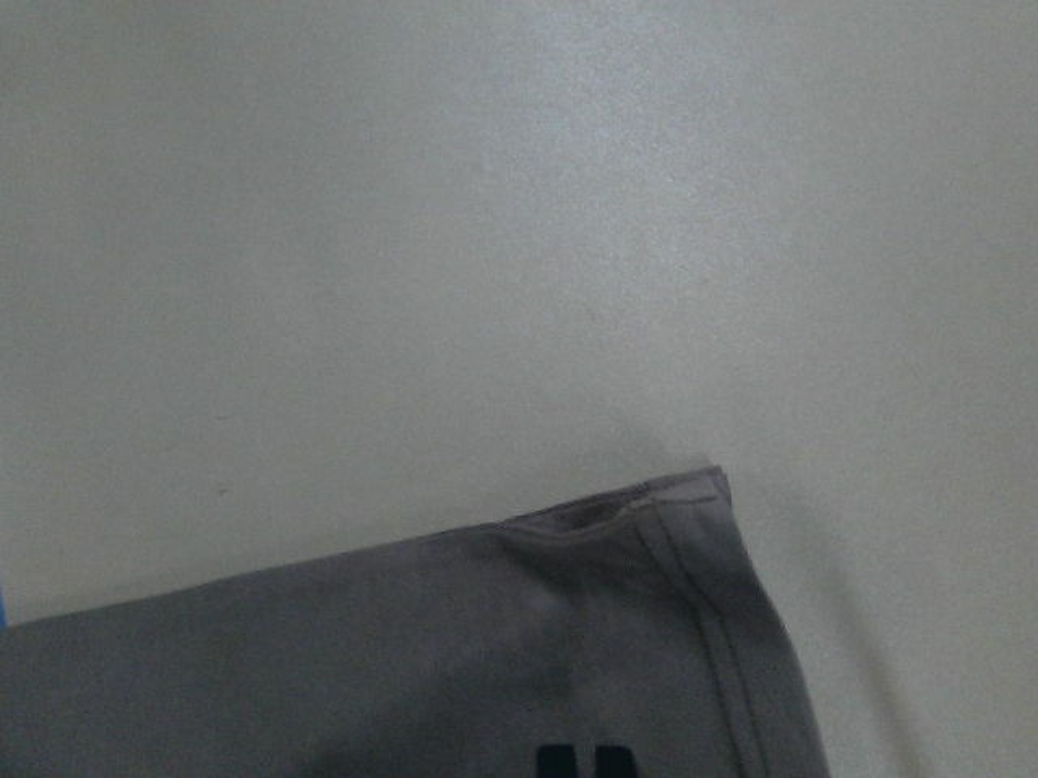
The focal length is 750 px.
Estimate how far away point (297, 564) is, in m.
0.21
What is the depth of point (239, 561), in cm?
21.0
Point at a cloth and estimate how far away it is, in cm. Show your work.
Position in the image: (592, 636)
Opposite edges: (38, 622), (779, 622)
Apparent span = 779 - 38 = 741 px
Real span: about 20.4 cm
Distance from the camera = focal length * real span / apparent span = 750 * 20.4 / 741 = 20.6 cm
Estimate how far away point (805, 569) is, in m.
0.20
